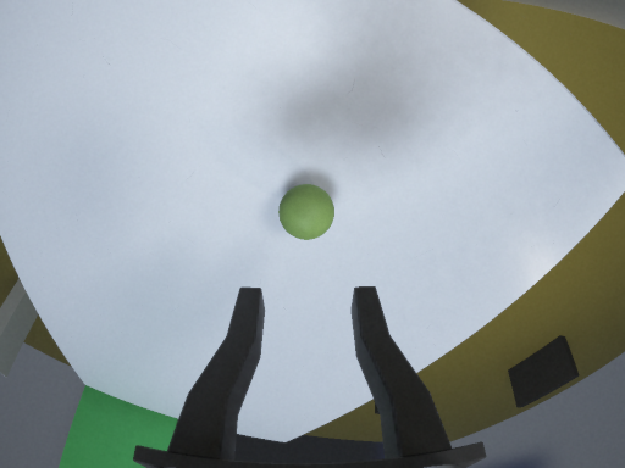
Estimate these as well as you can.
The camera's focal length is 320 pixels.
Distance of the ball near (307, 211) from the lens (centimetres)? 20.9 centimetres
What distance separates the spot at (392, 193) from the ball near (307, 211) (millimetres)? 72 millimetres
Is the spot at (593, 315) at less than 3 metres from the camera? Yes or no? yes
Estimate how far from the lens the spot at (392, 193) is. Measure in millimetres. 238 millimetres
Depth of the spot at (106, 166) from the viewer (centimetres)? 23.1 centimetres
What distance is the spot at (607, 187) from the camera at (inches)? 8.3 inches
